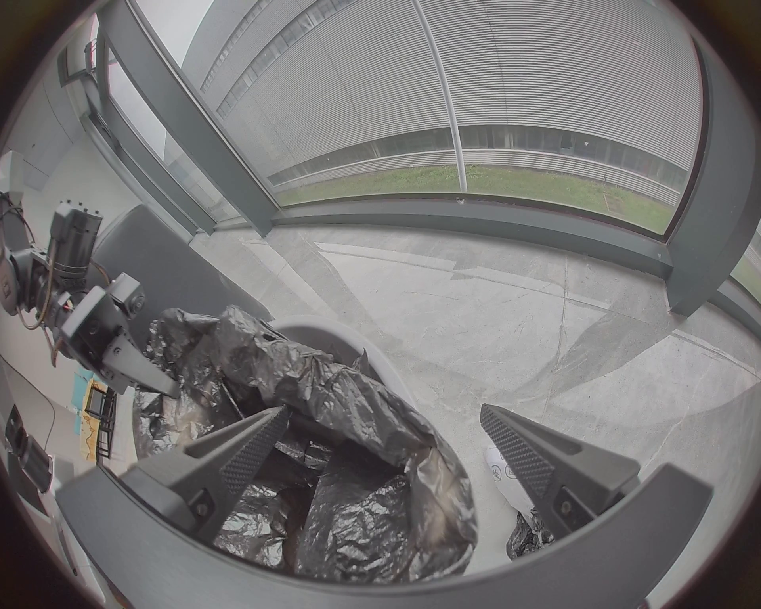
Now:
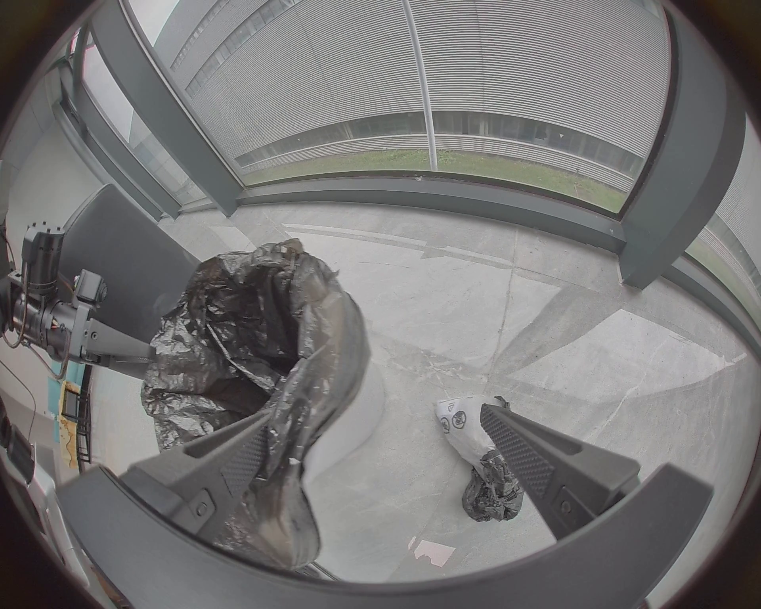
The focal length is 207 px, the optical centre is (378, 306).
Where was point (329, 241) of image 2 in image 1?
[369, 267]
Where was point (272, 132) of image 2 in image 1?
[306, 153]
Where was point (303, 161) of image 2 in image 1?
[339, 183]
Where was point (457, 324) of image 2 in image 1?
[509, 363]
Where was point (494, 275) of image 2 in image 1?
[546, 308]
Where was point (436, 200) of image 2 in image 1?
[481, 225]
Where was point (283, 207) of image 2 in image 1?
[319, 230]
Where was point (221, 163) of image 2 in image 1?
[255, 183]
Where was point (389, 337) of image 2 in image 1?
[437, 375]
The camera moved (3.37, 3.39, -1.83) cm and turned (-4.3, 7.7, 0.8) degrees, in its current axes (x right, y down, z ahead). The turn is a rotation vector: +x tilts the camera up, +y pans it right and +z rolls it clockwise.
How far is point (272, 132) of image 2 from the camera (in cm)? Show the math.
In image 1: (306, 153)
Lens distortion: too large to triangulate
Depth by eye ≈ 49.2 cm
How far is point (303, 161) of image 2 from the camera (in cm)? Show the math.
In image 1: (339, 183)
Lens distortion: too large to triangulate
Depth by eye ≈ 58.3 cm
